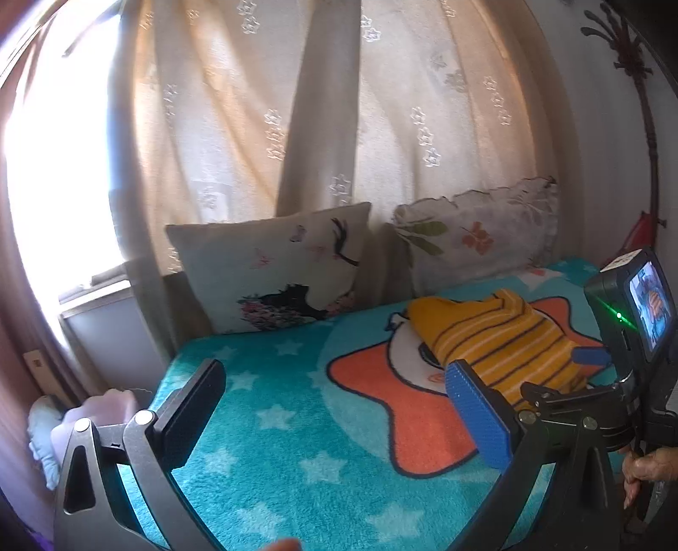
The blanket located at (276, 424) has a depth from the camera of 33.7cm.
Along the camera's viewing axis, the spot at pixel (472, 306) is 41.2cm out.
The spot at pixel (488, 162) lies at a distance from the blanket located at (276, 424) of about 70.2cm.
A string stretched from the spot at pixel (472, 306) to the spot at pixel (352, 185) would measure 32.4cm.
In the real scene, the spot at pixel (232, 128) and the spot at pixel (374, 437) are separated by 62.1cm, point to point.
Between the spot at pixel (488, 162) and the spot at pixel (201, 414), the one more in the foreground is the spot at pixel (201, 414).
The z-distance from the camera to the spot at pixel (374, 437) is 29.5cm.
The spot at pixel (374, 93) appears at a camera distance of 43.4cm.
